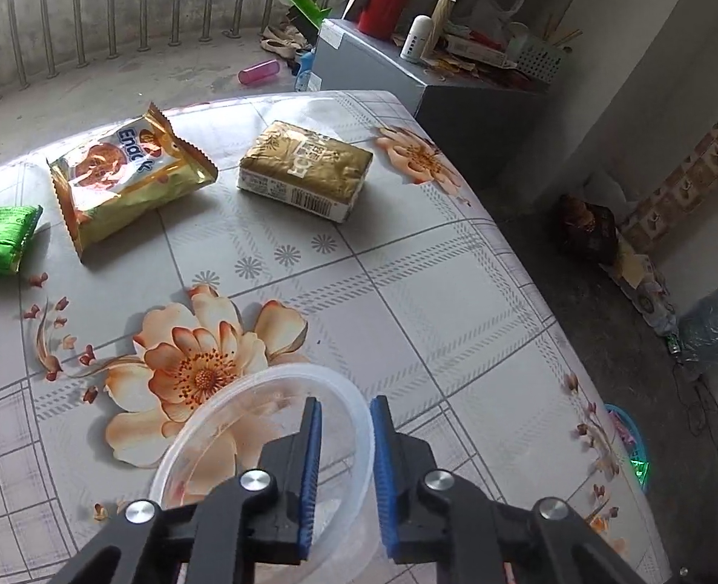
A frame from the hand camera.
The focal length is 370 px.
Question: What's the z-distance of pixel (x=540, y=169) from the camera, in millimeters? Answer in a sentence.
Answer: The z-distance from the camera to pixel (x=540, y=169) is 1096 mm.

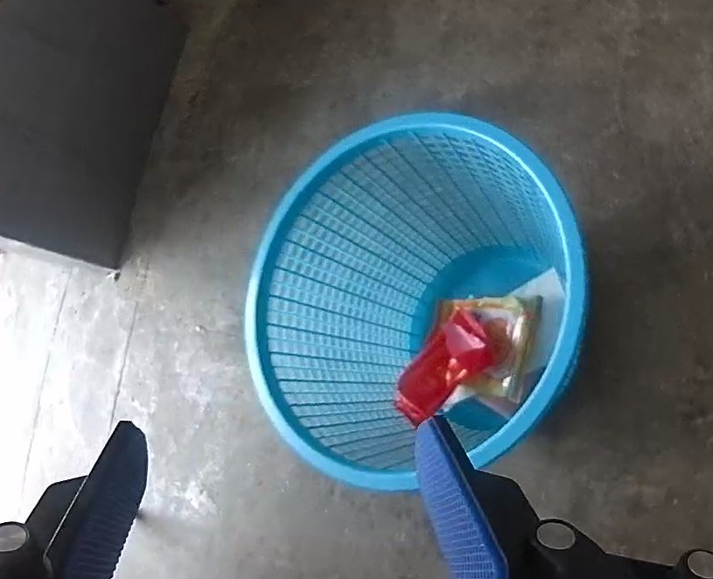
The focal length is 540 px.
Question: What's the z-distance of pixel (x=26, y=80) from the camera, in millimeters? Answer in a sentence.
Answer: The z-distance from the camera to pixel (x=26, y=80) is 756 mm.

